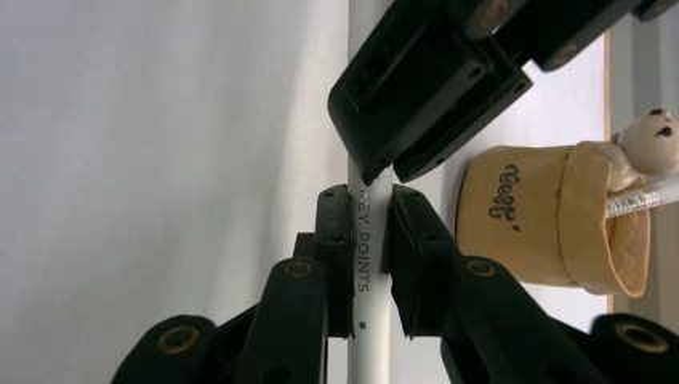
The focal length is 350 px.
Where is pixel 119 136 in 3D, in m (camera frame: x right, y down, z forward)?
(-0.070, -0.017, 0.110)

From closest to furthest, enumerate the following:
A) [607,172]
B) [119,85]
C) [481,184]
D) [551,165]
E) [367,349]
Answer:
[367,349] < [119,85] < [607,172] < [551,165] < [481,184]

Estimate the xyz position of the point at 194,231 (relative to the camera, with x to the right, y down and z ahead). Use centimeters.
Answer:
(-5.0, 1.4, 12.1)

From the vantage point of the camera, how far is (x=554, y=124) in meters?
0.32

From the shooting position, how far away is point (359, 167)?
0.09 m

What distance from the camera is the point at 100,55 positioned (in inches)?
4.27

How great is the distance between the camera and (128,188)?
11.0 centimetres

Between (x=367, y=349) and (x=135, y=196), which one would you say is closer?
(x=367, y=349)

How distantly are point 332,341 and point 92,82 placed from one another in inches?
5.01

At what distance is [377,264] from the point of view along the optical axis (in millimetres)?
85

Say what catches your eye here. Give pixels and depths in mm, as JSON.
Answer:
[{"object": "pen", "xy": [369, 264], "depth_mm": 84}]

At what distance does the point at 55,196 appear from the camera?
0.10m

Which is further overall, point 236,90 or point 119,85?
point 236,90

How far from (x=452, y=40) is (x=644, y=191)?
18.0cm

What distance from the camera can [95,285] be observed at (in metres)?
0.10

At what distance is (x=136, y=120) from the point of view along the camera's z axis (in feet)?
0.37

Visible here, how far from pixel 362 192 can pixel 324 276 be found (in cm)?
2.5

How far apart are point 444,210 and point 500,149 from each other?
50 mm
